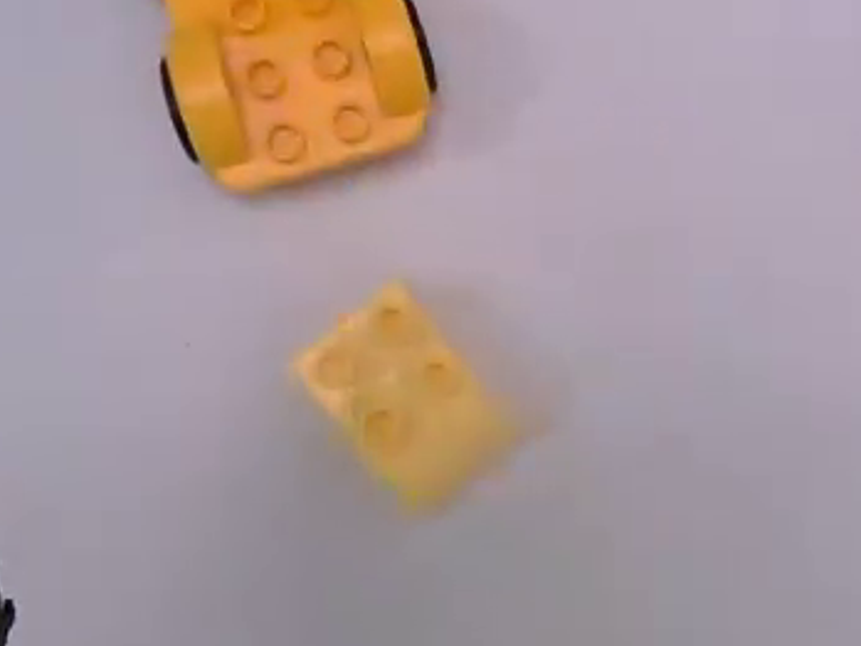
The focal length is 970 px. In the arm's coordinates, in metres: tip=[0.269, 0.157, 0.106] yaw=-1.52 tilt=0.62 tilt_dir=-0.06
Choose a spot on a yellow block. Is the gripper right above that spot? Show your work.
Yellow block: at (408, 395)
Going straight down, the gripper lands at: (427, 453)
Error right in the picture ~ -0.004 m
Error up in the picture ~ 0.013 m
Picture right, in the arm's axes = (cos(yaw), sin(yaw)) = (cos(-1.52), sin(-1.52)) = (0.051, -0.999)
Picture up, in the arm's axes = (-sin(yaw), cos(yaw)) = (0.999, 0.051)
Move = error right * picture right + error up * picture up = -0.004 * (0.051, -0.999) + 0.013 * (0.999, 0.051) = (0.013, 0.005) m
New position = tip + move = (0.269, 0.157) + (0.013, 0.005) = (0.282, 0.162) m
Distance to move = sqrt(0.013**2 + 0.005**2) = 0.014 m
Lined up (within 0.02 m)? 0.014 < 0.02, so yes
